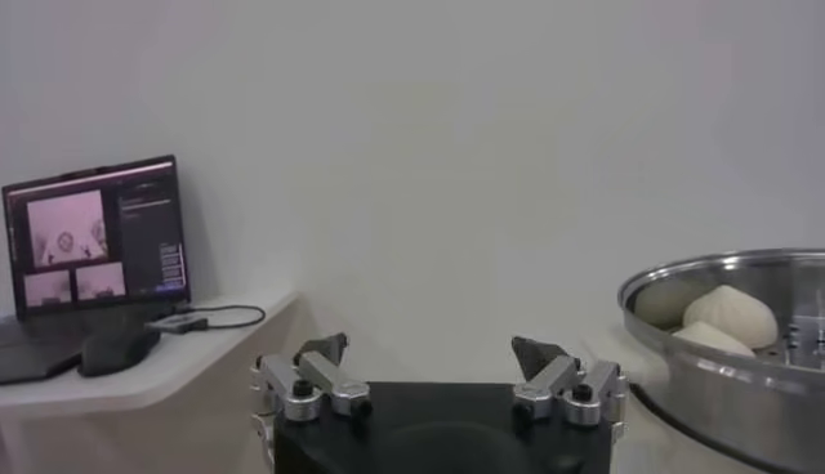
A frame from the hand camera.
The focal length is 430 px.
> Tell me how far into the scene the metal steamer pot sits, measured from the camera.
About 10.1 inches.
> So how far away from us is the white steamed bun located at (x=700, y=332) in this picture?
Close to 14.5 inches.
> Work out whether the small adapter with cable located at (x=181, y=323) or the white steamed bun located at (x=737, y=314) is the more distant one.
the small adapter with cable
